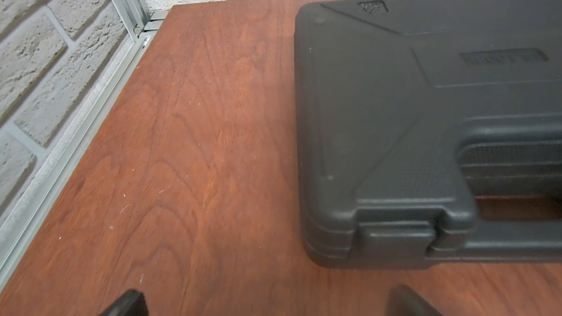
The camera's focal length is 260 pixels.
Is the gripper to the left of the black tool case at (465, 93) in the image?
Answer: Yes.
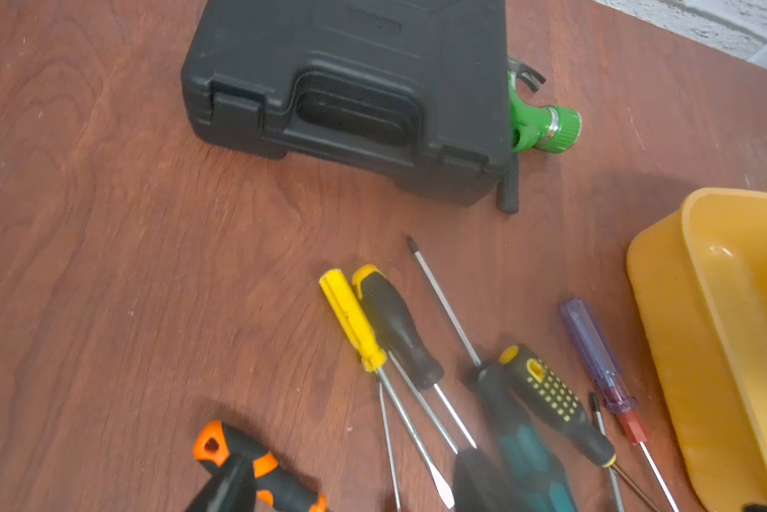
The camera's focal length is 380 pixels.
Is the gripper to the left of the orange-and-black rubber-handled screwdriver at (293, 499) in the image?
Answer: No.
